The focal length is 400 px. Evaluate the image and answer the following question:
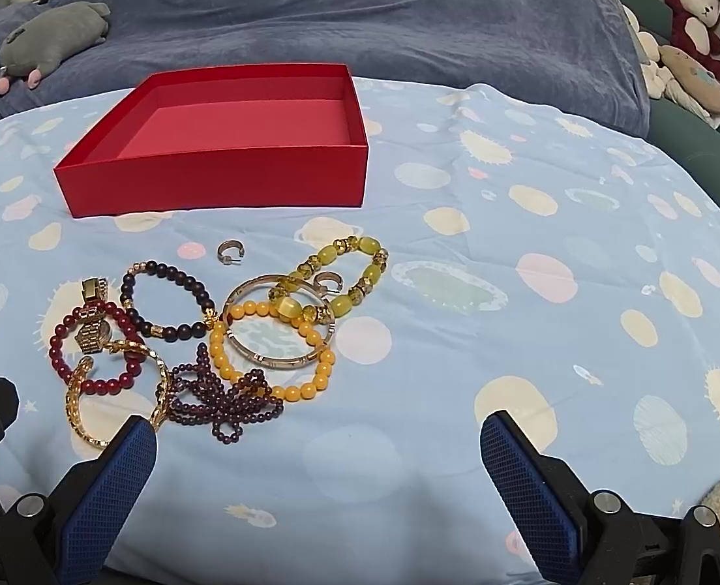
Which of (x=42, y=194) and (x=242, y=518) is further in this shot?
(x=42, y=194)

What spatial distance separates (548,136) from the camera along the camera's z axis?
1.493 feet

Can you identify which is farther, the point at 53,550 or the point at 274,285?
the point at 274,285

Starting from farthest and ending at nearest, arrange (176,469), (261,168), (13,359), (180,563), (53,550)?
(261,168)
(13,359)
(176,469)
(180,563)
(53,550)

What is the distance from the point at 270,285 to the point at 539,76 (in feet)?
3.468

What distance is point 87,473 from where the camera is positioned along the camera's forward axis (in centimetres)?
7.0

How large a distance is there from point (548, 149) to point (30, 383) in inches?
20.87

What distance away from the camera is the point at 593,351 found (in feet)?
0.721

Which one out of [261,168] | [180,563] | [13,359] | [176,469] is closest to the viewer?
[180,563]

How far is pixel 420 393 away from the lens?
7.61 inches

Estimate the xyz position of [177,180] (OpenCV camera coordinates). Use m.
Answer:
(-0.128, -0.081, 0.259)

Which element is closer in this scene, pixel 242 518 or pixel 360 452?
pixel 242 518

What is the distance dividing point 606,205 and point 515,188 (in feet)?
0.358

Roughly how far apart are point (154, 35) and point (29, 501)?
56.04 inches

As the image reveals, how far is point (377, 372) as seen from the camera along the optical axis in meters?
0.200

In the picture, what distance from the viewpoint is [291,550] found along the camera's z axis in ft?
0.446

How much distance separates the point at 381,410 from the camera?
185 millimetres

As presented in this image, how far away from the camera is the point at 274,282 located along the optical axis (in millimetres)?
235

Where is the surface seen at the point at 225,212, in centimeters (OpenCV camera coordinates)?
(-9.7, -5.9, 27.9)

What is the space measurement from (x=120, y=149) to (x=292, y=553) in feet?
1.278

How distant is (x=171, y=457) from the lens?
0.156m

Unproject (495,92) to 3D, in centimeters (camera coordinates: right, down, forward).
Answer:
(20.9, -29.8, 53.1)

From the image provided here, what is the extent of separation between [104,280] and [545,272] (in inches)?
11.69
